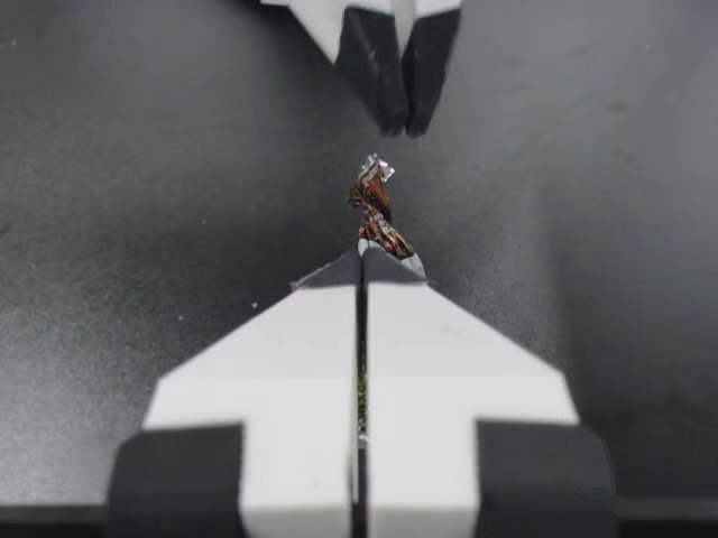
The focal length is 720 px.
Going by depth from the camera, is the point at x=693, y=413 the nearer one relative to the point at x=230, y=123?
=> yes
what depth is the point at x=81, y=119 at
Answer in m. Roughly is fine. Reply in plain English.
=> Depth: 0.44 metres.
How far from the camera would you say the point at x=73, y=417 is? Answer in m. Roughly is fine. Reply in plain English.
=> Approximately 0.34 metres.
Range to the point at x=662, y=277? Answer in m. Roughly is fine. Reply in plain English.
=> 0.39 metres from the camera.
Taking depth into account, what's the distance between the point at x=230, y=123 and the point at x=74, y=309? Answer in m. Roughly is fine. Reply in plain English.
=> The distance is about 0.15 metres.
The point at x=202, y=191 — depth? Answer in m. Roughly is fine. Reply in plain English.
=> The camera is 0.42 metres from the point at x=202, y=191.
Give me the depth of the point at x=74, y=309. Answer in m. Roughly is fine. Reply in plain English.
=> Roughly 0.37 metres from the viewpoint.
